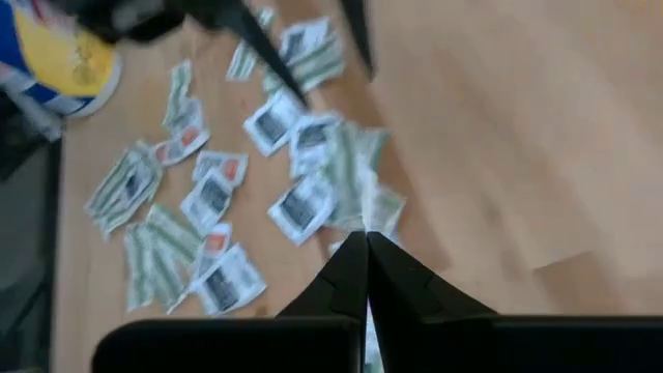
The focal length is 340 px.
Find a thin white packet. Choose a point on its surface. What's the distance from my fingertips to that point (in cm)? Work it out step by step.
Where the fingertips would meet: pixel (370, 244), depth ≈ 10.9 cm
Thin white packet: pixel (300, 211), depth ≈ 27.9 cm
Forward = object depth - fingertip depth = 27.9 - 10.9 = 17.0 cm
Right of the fingertips ≈ -4.1 cm
Down from the fingertips ≈ 0.2 cm
Total distance = √(forward² + right² + down²) = √(17.0² + (-4.1)² + 0.2²) = 17.5 cm
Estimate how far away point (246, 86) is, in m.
0.351
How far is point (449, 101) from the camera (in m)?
0.262
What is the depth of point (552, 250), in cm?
20.7
